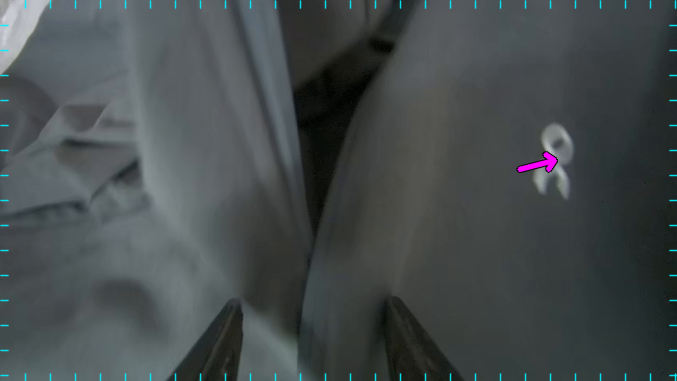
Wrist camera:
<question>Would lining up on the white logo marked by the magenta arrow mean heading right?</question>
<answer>yes</answer>
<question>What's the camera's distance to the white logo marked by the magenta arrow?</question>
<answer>101 mm</answer>
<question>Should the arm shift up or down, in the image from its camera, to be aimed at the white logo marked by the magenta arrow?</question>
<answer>up</answer>
